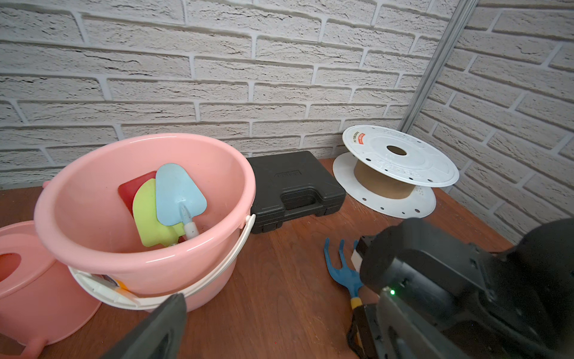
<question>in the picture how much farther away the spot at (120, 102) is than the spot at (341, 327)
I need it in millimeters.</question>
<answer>That's about 121mm.</answer>
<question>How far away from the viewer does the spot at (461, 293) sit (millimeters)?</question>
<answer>About 158mm from the camera.</answer>
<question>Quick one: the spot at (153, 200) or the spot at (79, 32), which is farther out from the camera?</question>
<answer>That would be the spot at (79, 32).</answer>
